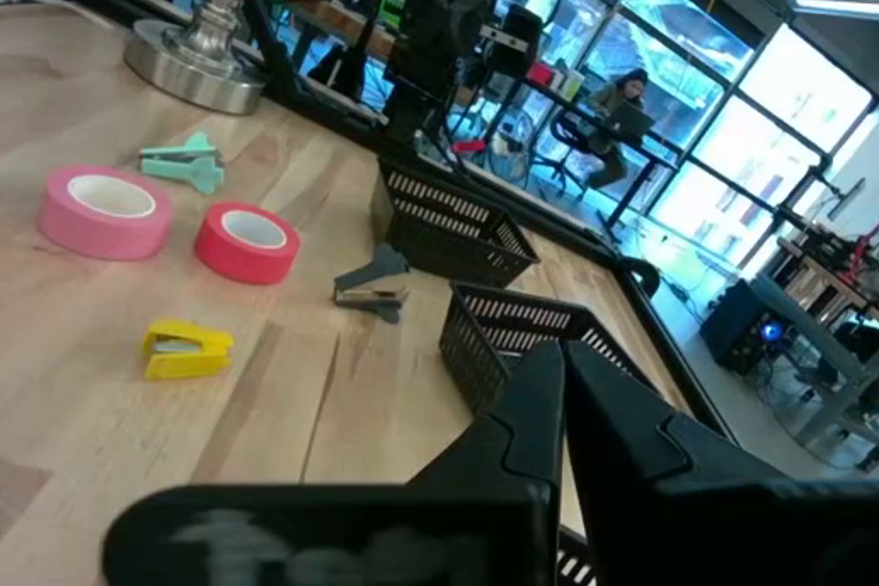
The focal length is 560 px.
[INFO] the teal staple remover horizontal side vs hand: Left.
[INFO] TCP to the pink tape roll located at (103, 222) along tool axis: 195 millimeters.
[INFO] measured fingertip distance to the red roll located at (246, 242): 308 millimeters.
